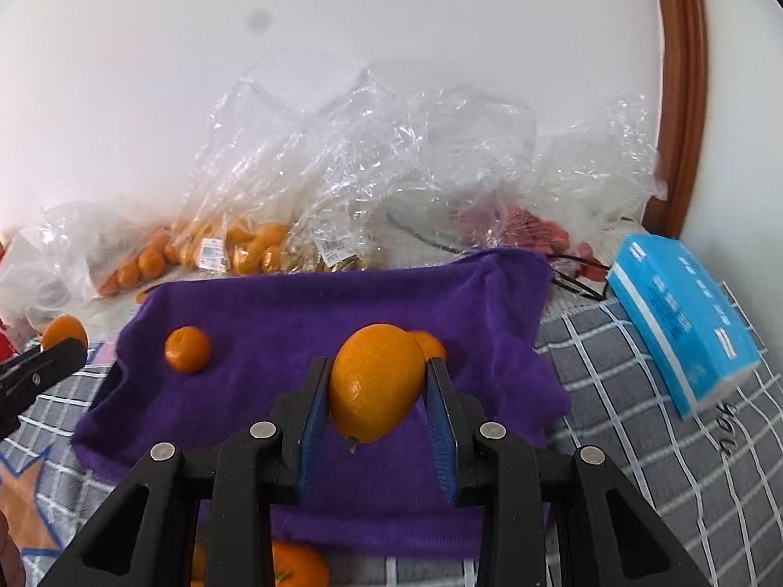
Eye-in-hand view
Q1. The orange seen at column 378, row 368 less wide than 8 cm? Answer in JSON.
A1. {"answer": true}

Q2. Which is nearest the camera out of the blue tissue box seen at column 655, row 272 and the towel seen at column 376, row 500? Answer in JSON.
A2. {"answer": "towel"}

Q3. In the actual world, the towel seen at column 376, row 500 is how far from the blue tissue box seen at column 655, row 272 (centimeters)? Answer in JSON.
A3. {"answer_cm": 25.7}

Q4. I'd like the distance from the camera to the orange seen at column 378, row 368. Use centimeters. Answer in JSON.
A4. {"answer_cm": 10.2}

